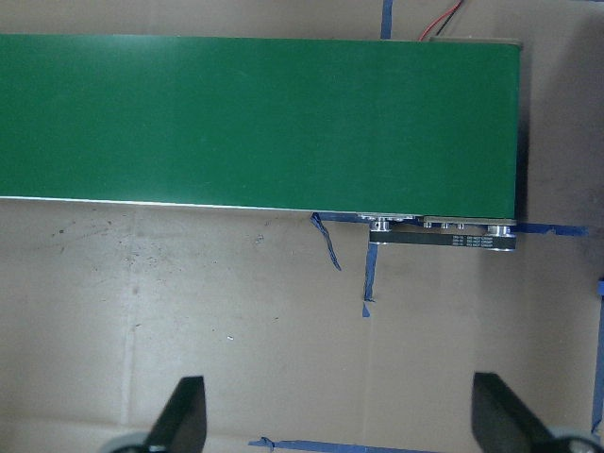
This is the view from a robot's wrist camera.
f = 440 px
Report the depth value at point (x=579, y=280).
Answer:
Depth: 44.2 cm.
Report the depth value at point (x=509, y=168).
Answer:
Depth: 37.6 cm.
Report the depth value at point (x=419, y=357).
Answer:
Depth: 45.1 cm.
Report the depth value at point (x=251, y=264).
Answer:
Depth: 45.9 cm.
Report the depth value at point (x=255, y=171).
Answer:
Depth: 38.4 cm.
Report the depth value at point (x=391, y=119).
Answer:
Depth: 38.1 cm.
